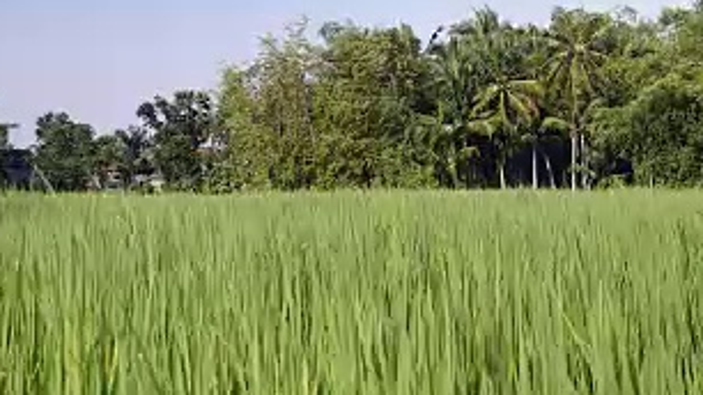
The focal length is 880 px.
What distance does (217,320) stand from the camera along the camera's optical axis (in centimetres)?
182

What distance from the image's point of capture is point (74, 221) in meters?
4.91

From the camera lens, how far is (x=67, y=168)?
62.6 m

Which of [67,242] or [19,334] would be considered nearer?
[19,334]

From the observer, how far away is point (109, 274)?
2693 mm

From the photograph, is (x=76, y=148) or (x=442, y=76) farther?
(x=76, y=148)

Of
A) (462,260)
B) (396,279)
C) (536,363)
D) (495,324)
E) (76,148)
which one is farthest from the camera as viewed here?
(76,148)

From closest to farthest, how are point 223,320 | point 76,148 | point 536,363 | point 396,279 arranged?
point 536,363
point 223,320
point 396,279
point 76,148

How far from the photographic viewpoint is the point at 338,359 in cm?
126

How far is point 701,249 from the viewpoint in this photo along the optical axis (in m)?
3.02

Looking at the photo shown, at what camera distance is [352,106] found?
38.1 metres

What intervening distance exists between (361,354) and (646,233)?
112 inches

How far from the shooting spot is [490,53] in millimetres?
42352

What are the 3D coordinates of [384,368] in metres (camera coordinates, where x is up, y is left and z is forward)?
(-0.22, -0.05, 1.15)

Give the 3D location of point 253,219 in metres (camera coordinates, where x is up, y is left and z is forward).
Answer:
(-0.13, 0.57, 5.44)

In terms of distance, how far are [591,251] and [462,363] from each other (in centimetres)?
183

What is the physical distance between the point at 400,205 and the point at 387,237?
8.42 ft

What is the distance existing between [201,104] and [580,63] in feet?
100

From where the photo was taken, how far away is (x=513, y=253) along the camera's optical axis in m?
2.94

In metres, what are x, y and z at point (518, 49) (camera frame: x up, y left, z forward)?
(7.40, -8.29, 42.90)

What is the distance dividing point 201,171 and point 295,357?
50788mm

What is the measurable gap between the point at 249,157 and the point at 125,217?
33.6 m

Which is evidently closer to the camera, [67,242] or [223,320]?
[223,320]
